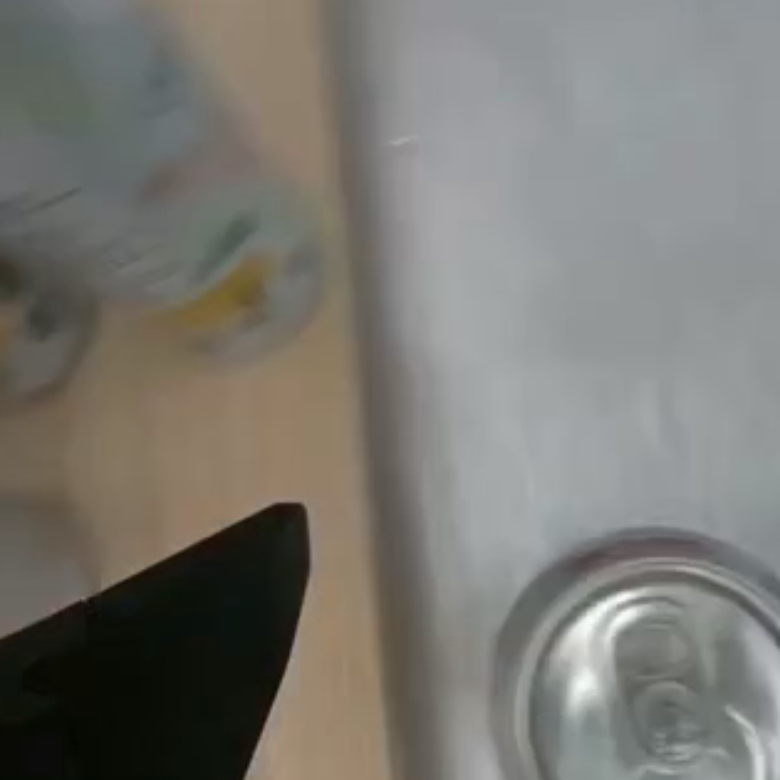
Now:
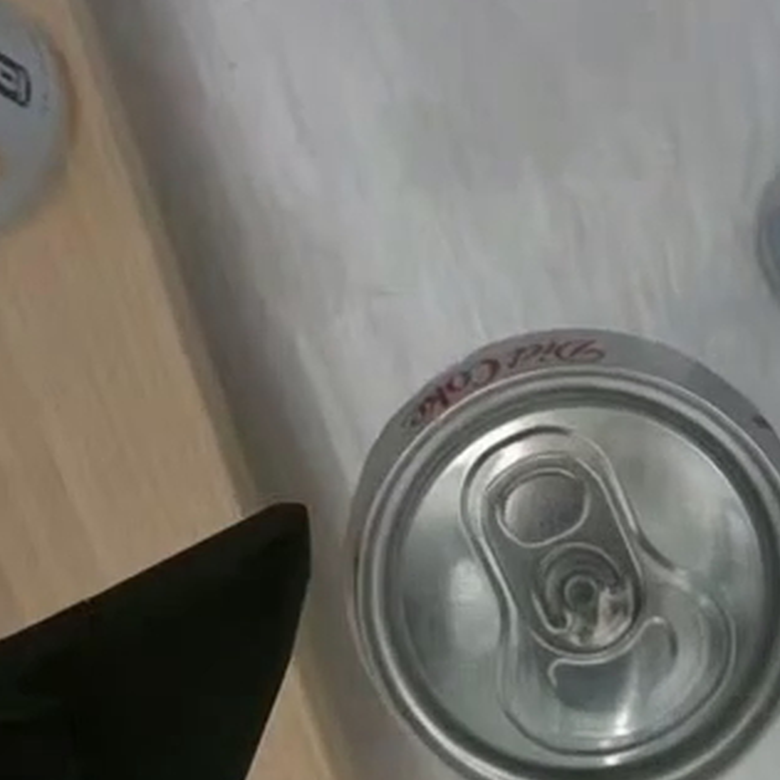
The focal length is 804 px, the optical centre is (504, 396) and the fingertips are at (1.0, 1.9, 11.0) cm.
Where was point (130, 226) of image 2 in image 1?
[342, 379]
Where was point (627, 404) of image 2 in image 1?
[722, 593]
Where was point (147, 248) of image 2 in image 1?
[352, 394]
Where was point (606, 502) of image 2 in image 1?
[698, 659]
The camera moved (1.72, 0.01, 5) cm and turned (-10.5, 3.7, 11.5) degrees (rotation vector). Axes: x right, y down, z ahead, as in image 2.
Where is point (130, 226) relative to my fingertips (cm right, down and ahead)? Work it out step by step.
Same point in image 1: (342, 379)
Lens distortion: small
Corrected for the turn = (342, 379) rotated by (10.5, -3.7, -11.5) degrees = (269, 268)
Parallax in x = 269 - 130 = 139 px
Pixels from centre = 269 - 504 = -235 px
Depth = (focal length * move right - pixels from centre * move ahead) / parallax = (804 * 1.72 - (-235) * 5) / 139 = (1382.88 - (-1175)) / 139 = 2557.88 / 139 = 18.4 cm
Right of the camera = (x - centre x) * depth / focal length = (130 - 504) * 18.4 / 804 = -8.6 cm
Down from the camera = (y - centre y) * depth / focal length = (226 - 396) * 18.4 / 804 = -3.9 cm
From the fingertips = (right, down, depth) - fingertips = (-8.6, -3.9, 18.4) - (1.0, 1.9, 11.0) = (-9.6, -5.8, 7.4) cm
Between the fingers? no
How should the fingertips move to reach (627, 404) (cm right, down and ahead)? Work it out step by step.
Same point in image 1: (722, 593)
Lens distortion: small
Corrected for the turn = (722, 593) rotated by (10.5, -3.7, -11.5) degrees = (682, 401)
Parallax in x = 682 - 627 = 55 px
Pixels from centre = 682 - 504 = 178 px
Depth = (focal length * move right - pixels from centre * move ahead) / parallax = (804 * 1.72 - 178 * 5) / 55 = (1382.88 - 890) / 55 = 492.88 / 55 = 9.0 cm
Right of the camera = (x - centre x) * depth / focal length = (627 - 504) * 9.0 / 804 = 1.4 cm
Down from the camera = (y - centre y) * depth / focal length = (404 - 396) * 9.0 / 804 = 0.1 cm
From the fingertips = (right, down, depth) - fingertips = (1.4, 0.1, 9.0) - (1.0, 1.9, 11.0) = (0.4, -1.8, -2.0) cm
Between the fingers? no
